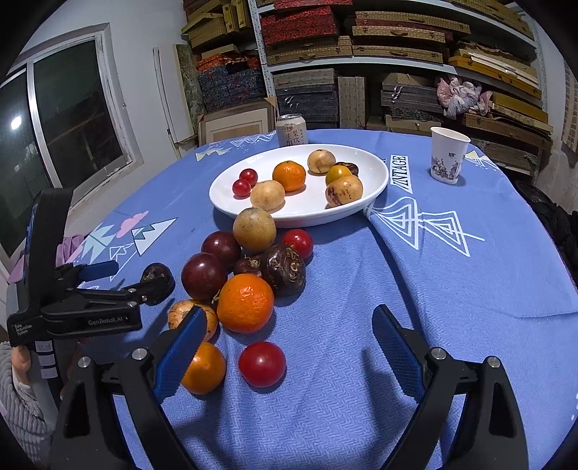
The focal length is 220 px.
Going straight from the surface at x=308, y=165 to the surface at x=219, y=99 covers 1533 mm.
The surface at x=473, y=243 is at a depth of 186 mm.
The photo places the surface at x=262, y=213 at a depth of 197 mm.
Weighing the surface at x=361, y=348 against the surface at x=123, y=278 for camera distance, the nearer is the surface at x=361, y=348.
